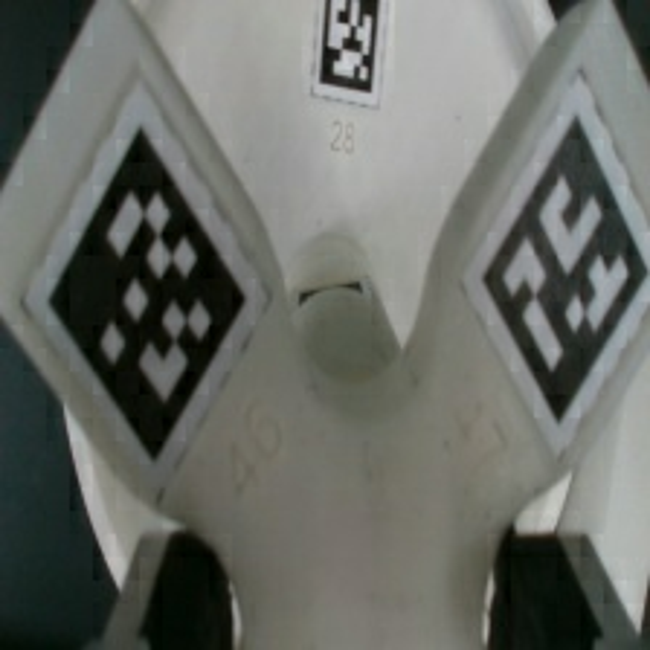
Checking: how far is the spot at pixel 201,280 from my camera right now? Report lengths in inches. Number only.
2.5

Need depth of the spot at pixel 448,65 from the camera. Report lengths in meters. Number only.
0.173

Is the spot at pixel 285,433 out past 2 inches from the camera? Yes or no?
yes

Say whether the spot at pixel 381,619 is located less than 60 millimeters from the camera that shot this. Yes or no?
no

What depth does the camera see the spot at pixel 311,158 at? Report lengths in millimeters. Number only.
176

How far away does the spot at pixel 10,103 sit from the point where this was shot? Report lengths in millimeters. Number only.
172

